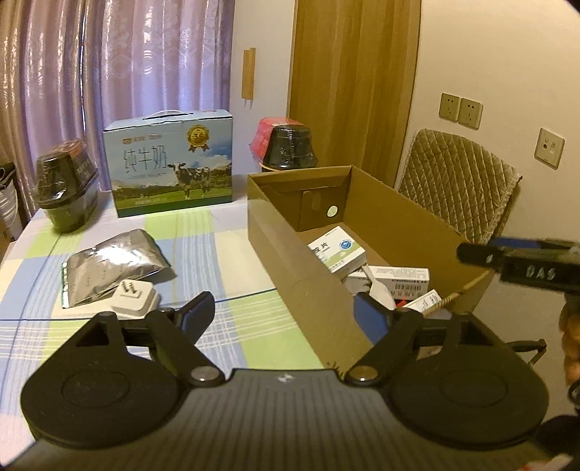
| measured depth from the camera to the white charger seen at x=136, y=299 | 12.1 in |
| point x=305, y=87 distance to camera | 26.8 in |
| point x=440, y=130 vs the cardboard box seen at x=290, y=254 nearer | the cardboard box seen at x=290, y=254 |
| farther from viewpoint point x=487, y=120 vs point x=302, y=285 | point x=487, y=120 |
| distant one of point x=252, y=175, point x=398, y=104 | point x=398, y=104 |
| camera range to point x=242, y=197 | 24.6 in |
